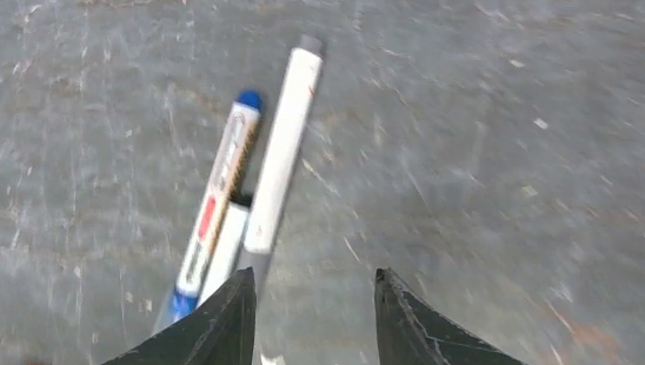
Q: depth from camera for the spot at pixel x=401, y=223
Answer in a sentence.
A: Seen from the camera, the spot at pixel x=401, y=223 lies at a depth of 21.6 centimetres.
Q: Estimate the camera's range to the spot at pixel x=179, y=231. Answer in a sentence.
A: The range from the camera to the spot at pixel x=179, y=231 is 23.5 centimetres.
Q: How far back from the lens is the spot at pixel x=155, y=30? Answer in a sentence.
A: The z-distance from the camera to the spot at pixel x=155, y=30 is 23.8 centimetres.
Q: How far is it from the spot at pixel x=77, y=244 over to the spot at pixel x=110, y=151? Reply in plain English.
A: Straight-line distance, the spot at pixel x=77, y=244 to the spot at pixel x=110, y=151: 4.9 centimetres.
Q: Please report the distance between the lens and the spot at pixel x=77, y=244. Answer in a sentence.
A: The spot at pixel x=77, y=244 appears at a camera distance of 24.5 centimetres.
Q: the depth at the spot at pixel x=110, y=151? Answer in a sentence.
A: The picture puts the spot at pixel x=110, y=151 at a depth of 24.2 centimetres.
